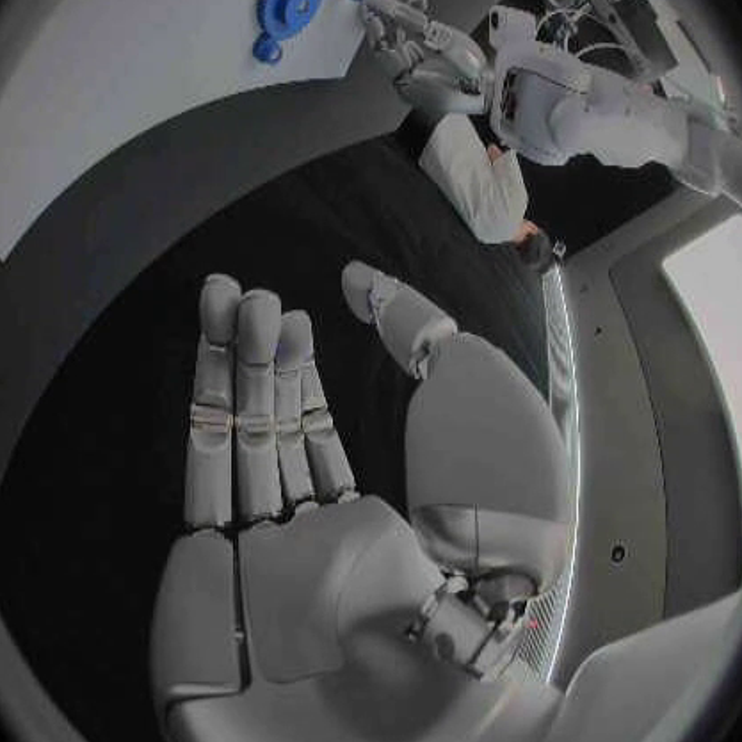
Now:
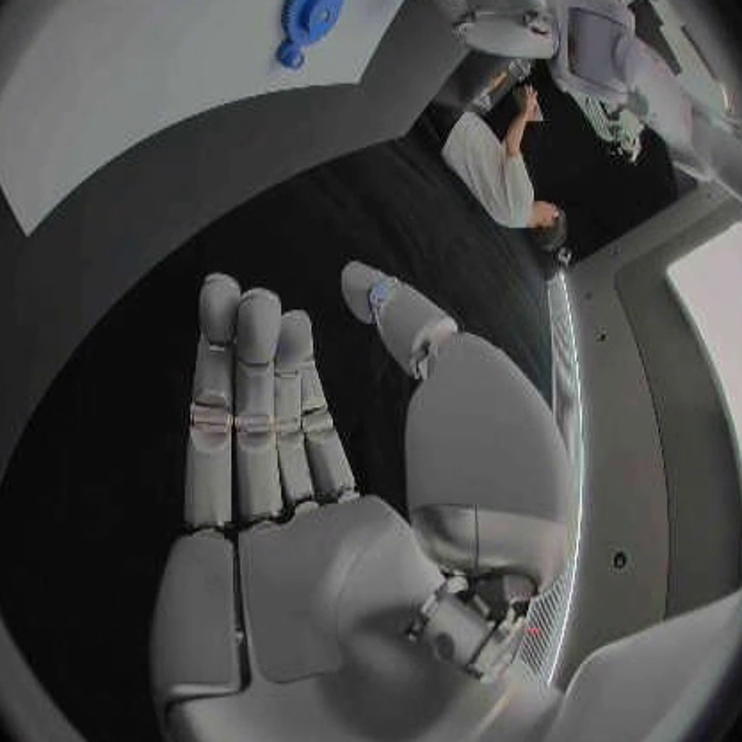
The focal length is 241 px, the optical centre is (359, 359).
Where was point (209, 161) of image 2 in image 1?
[193, 160]
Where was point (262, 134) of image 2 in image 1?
[248, 132]
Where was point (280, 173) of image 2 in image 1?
[268, 171]
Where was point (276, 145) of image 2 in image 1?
[263, 142]
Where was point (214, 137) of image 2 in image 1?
[198, 137]
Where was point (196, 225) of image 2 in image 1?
[183, 225]
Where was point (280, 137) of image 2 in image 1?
[266, 135]
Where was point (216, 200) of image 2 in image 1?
[202, 199]
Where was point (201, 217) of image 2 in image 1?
[188, 218]
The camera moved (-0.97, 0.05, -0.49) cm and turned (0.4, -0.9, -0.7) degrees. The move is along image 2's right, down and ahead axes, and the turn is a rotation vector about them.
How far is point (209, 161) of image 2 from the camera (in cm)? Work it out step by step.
Match in image 1: (193, 160)
Lens distortion: too large to triangulate
Depth ≈ 19.3 cm
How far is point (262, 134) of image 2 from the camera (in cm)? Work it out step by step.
Match in image 1: (248, 132)
Lens distortion: too large to triangulate
Depth ≈ 23.0 cm
